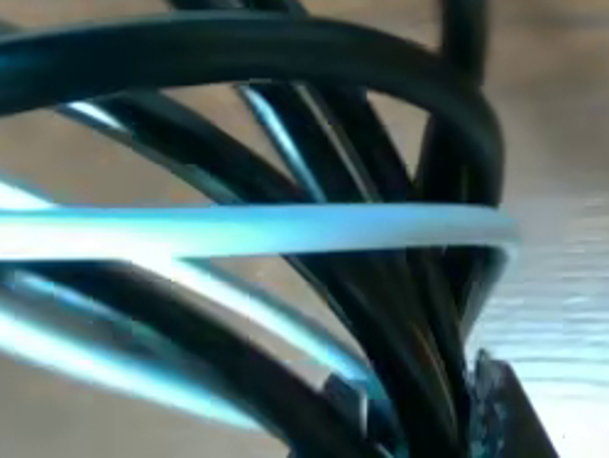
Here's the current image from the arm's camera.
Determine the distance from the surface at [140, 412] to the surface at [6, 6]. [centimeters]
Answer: ~17.5 cm
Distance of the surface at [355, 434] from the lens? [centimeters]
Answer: ~8.0 cm
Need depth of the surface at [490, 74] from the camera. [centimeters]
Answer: ~23.3 cm
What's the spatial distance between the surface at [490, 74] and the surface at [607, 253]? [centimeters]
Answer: ~6.3 cm
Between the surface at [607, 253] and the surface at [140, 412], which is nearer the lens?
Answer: the surface at [607, 253]
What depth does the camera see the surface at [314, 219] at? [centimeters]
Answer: ~8.1 cm
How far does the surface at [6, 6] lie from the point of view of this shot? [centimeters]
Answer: ~33.9 cm
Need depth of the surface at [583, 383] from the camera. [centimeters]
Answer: ~22.5 cm
